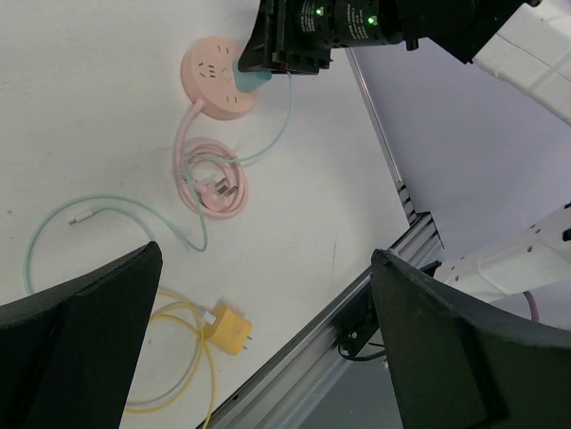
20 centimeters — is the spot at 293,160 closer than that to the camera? No.
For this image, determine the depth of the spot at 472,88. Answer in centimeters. 65.7 centimeters.
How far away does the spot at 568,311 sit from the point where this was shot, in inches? 27.6 inches.
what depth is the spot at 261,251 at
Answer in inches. 19.5 inches.
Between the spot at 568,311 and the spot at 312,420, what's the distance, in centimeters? 54.3 centimeters.
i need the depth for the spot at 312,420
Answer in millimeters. 508 millimeters.
